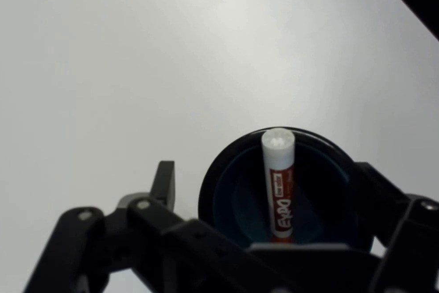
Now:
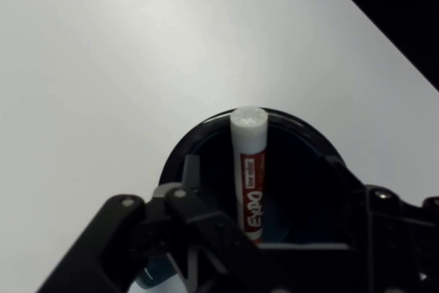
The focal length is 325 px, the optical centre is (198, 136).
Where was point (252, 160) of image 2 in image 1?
[280, 175]
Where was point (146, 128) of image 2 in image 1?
[196, 130]
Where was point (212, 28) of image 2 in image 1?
[260, 36]
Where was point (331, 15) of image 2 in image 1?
[382, 21]
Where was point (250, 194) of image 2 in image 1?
[279, 201]
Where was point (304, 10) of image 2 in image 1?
[353, 16]
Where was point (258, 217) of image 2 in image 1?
[287, 219]
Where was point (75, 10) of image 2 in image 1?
[137, 21]
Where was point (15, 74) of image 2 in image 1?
[89, 79]
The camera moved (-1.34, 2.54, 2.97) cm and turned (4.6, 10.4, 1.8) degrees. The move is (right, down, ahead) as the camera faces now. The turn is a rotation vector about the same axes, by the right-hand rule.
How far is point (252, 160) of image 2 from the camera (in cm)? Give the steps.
Same point in image 1: (280, 175)
Lens distortion: small
Corrected for the turn = (280, 175) rotated by (-4.6, -10.4, -1.8) degrees = (222, 199)
Disparity in y = 199 − 160 = 39 px
Pixels from centre = 199 − 136 = 63 px
Depth = (focal length × move down − pixels from centre × move ahead) / disparity = (325 × 2.54 − 63 × 2.97) / 39 = (825.5 − 187.11) / 39 = 638.39 / 39 = 16.4 cm
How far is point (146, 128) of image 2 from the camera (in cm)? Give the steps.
Same point in image 1: (196, 130)
Lens distortion: small
Corrected for the turn = (196, 130) rotated by (-4.6, -10.4, -1.8) degrees = (136, 157)
Disparity in y = 157 − 128 = 29 px
Pixels from centre = 157 − 136 = 21 px
Depth = (focal length × move down − pixels from centre × move ahead) / disparity = (325 × 2.54 − 21 × 2.97) / 29 = (825.5 − 62.37) / 29 = 763.13 / 29 = 26.3 cm
